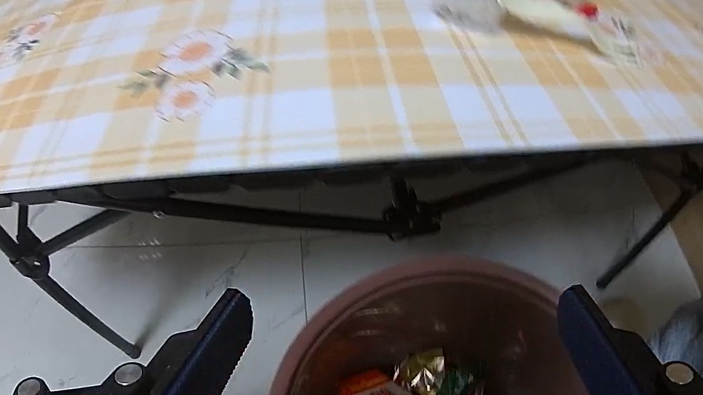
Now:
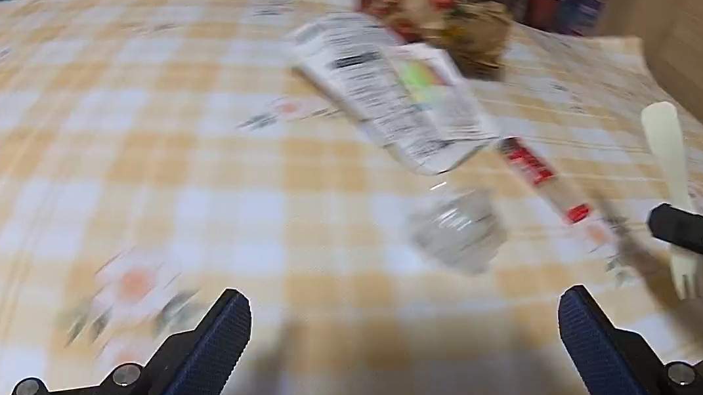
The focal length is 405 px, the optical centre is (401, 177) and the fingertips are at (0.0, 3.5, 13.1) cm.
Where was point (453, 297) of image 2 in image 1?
[476, 46]
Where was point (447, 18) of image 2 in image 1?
out of view
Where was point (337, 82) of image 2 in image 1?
out of view
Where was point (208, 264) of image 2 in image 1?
[259, 33]
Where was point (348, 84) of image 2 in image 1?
out of view
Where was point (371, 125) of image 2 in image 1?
out of view
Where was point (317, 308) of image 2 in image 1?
[358, 48]
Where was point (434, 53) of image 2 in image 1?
out of view
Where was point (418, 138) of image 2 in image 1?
out of view
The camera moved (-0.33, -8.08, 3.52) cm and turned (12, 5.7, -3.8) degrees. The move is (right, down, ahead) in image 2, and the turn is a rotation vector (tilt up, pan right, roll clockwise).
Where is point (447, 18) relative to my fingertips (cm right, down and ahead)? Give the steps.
Same point in image 1: out of view, so can't triangulate
Depth by eye ≈ 32.4 cm
Right of the camera ≈ 4.0 cm
Down from the camera ≈ -13.5 cm
From the fingertips = (right, down, depth) - fingertips = (4.0, -13.5, 32.4) - (0.0, 3.5, 13.1) = (4.0, -17.0, 19.3) cm
Between the fingers? no
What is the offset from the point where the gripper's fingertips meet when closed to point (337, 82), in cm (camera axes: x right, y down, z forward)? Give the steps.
Same point in image 1: out of view, so can't triangulate
Depth by eye ≈ 27.8 cm
Right of the camera ≈ -4.5 cm
Down from the camera ≈ -6.7 cm
From the fingertips = (right, down, depth) - fingertips = (-4.5, -6.7, 27.8) - (0.0, 3.5, 13.1) = (-4.5, -10.2, 14.7) cm
Between the fingers? no
